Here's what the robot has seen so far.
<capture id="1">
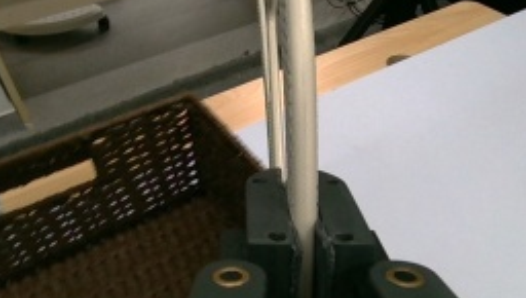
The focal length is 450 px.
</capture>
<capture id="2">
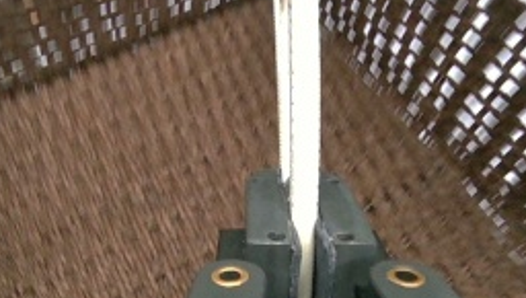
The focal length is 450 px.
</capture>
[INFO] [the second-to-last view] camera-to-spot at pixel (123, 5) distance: 206 centimeters
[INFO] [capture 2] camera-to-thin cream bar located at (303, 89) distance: 9 centimeters
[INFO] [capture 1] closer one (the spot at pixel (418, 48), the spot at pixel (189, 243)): the spot at pixel (189, 243)
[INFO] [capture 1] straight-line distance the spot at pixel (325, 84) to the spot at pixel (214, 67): 114 centimeters
